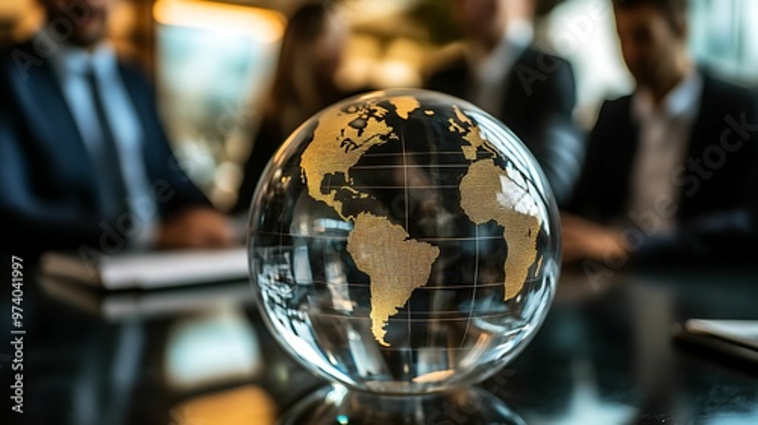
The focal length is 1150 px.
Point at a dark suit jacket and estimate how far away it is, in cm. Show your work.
Location: (532, 111)
Edges: (461, 56), (581, 158)
Apparent size = sqrt((581 - 461)**2 + (158 - 56)**2) = 157 px
True size ~ 34.1 cm
Distance from the camera = focal length * true size / apparent size = 1150 * 34.1 / 157 = 249.8 cm
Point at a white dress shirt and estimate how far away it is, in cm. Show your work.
Location: (117, 122)
Edges: (76, 47), (152, 239)
Apparent size = sqrt((152 - 76)**2 + (239 - 47)**2) = 206 px
True size ~ 43.6 cm
Distance from the camera = focal length * true size / apparent size = 1150 * 43.6 / 206 = 243.4 cm
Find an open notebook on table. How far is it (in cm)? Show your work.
Location: (149, 267)
Edges: (41, 269), (246, 266)
Apparent size = sqrt((246 - 41)**2 + (269 - 266)**2) = 205 px
True size ~ 28.7 cm
Distance from the camera = focal length * true size / apparent size = 1150 * 28.7 / 205 = 161.0 cm
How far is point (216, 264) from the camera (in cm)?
165.9
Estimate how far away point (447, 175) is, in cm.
95.0
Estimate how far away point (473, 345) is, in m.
0.959
